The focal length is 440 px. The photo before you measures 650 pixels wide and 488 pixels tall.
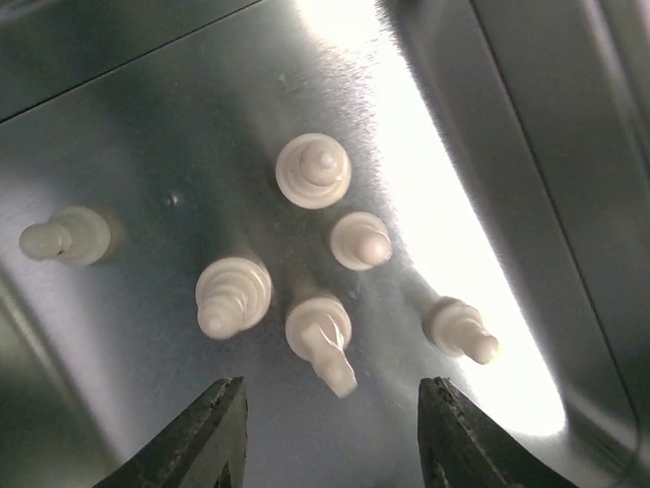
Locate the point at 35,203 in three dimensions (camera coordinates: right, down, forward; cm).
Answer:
(-7.8, -1.1, 11.7)

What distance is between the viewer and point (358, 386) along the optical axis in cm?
13.1

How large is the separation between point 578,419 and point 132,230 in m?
0.147

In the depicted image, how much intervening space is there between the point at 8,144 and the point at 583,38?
0.459 feet

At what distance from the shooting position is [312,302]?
0.123 metres

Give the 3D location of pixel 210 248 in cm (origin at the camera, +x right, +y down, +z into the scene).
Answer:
(-3.2, 0.1, 12.2)

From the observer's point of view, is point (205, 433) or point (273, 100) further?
point (273, 100)

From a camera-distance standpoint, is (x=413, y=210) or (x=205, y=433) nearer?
(x=205, y=433)

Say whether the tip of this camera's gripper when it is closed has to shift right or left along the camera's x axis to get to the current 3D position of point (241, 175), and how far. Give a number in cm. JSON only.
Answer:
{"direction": "left", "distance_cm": 2.5}

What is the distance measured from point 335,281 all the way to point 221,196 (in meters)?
0.040

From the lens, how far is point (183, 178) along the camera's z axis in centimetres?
12.0

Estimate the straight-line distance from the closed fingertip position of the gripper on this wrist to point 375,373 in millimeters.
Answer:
38

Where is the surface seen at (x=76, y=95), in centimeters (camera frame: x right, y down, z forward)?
(-6.5, -3.9, 11.4)

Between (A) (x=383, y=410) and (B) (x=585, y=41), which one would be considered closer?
(B) (x=585, y=41)

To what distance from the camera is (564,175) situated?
4.81 inches

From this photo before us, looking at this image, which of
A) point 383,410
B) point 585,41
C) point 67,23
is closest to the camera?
point 585,41

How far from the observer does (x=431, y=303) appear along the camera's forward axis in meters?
0.130

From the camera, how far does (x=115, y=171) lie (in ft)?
0.386

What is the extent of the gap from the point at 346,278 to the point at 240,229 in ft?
0.109

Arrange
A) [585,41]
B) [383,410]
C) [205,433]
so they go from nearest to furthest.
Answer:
[205,433], [585,41], [383,410]

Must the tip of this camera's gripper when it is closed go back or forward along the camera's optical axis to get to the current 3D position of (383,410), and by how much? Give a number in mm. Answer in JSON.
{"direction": "forward", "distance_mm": 37}

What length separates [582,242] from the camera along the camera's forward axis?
0.129m

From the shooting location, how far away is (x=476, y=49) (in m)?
0.123

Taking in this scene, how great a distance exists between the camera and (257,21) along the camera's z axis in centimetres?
11.6

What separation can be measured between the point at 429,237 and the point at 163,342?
0.268ft

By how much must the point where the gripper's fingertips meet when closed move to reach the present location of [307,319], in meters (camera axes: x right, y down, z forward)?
(-0.006, -0.014, 0.025)

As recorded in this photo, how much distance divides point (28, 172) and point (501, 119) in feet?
0.429
